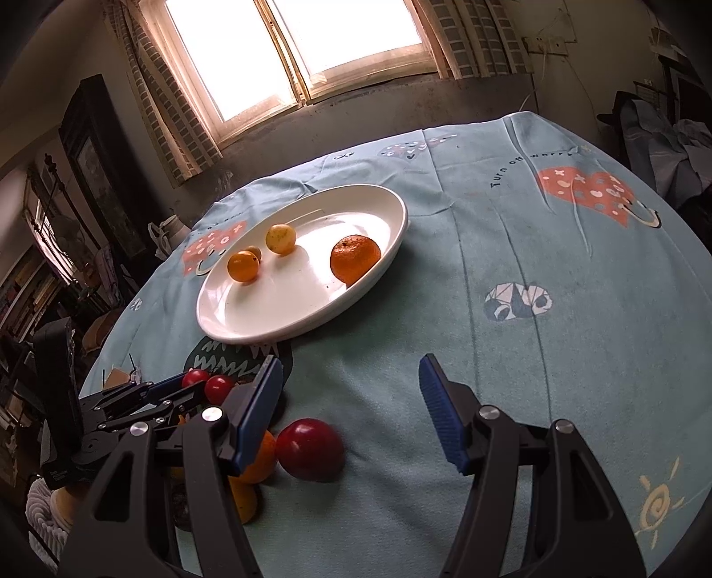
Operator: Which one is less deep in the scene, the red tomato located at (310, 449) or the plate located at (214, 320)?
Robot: The red tomato
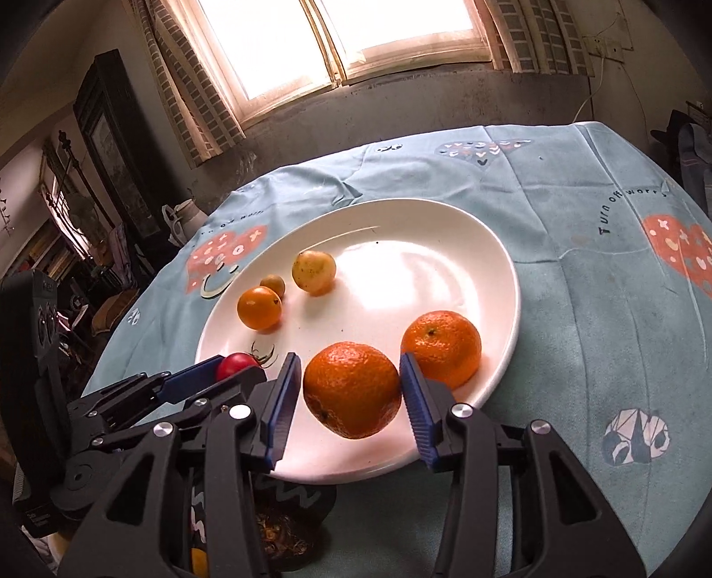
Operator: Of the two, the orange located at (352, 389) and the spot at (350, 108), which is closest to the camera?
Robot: The orange located at (352, 389)
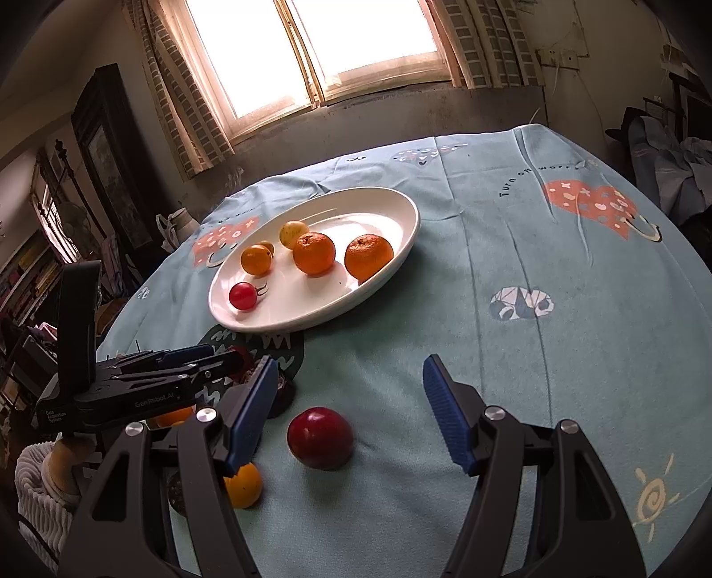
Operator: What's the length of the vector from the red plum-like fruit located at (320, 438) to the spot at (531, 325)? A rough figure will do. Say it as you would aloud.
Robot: Fifteen centimetres
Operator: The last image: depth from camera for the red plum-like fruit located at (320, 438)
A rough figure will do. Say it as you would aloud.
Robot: Thirteen centimetres
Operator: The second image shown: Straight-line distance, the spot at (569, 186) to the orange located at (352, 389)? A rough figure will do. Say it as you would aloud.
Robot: Thirty centimetres
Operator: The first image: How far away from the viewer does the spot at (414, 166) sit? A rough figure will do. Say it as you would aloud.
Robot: Thirty-eight centimetres
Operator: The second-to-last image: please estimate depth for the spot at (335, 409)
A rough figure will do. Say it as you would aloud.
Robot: Ten centimetres
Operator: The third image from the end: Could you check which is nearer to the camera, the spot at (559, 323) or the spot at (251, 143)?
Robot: The spot at (559, 323)
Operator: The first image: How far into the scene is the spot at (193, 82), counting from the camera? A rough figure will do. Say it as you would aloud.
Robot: Eighty-nine centimetres
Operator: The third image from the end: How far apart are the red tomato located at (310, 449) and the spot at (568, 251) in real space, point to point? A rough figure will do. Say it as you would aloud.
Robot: Twenty-three centimetres
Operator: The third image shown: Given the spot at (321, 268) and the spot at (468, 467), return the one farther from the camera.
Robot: The spot at (321, 268)
